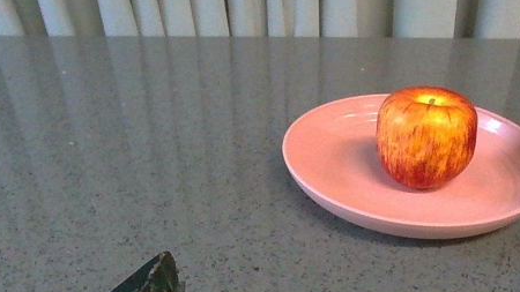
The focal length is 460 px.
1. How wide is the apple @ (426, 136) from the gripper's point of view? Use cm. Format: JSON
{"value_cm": 6.5}
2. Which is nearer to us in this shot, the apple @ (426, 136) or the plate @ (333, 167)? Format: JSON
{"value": "apple"}
